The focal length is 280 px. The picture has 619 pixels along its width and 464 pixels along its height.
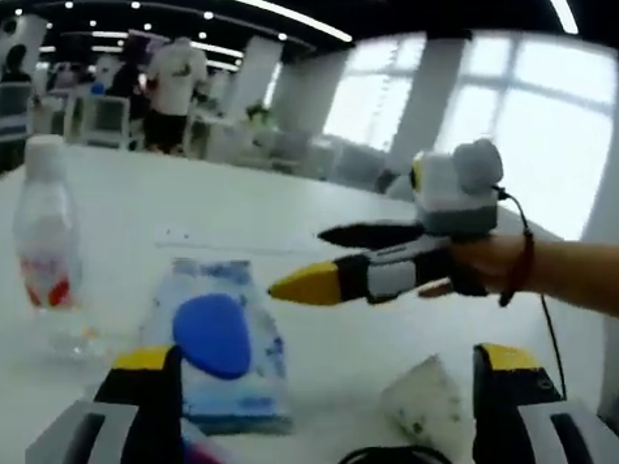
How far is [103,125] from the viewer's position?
1.632 metres

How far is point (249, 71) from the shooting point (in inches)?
184.43

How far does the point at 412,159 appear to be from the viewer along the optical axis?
283.6 cm

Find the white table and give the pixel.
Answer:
(327, 206)

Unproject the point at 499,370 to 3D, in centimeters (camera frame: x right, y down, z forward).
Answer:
(6.3, 4.7, 6.8)

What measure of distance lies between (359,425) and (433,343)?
0.187 meters

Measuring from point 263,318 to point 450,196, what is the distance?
21.6 cm

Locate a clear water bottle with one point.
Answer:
(43, 245)

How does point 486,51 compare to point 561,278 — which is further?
point 486,51

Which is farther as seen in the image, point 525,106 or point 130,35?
point 130,35

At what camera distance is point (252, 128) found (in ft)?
9.894

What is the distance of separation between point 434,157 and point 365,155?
93.33 inches

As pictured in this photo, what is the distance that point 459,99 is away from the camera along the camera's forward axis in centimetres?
229.7

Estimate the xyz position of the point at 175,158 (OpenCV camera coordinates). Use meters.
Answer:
(-0.458, -0.247, 0.840)

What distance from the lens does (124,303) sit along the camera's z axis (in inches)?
9.37

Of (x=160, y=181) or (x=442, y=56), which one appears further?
(x=442, y=56)

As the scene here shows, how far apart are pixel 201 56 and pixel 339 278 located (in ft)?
8.188

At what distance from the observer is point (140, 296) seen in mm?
257

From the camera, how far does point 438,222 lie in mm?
191

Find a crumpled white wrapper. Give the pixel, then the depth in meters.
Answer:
(425, 398), 0.176 meters
